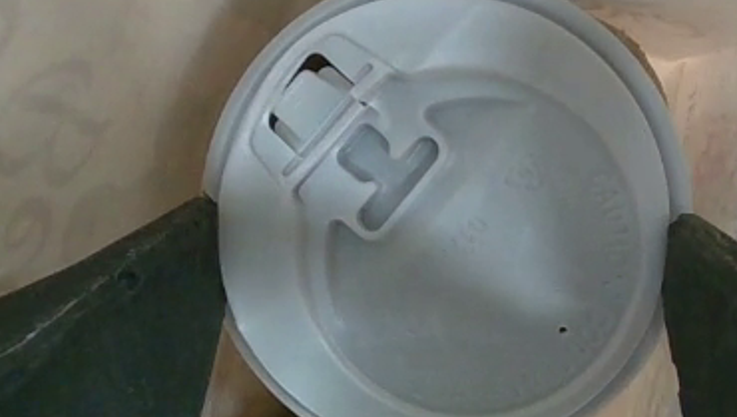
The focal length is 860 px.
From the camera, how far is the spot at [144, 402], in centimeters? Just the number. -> 12.1
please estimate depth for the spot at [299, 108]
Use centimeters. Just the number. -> 14.2
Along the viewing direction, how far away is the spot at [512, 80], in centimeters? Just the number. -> 14.0
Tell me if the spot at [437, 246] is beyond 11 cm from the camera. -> yep
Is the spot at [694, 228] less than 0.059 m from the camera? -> nope
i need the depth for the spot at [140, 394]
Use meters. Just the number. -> 0.118
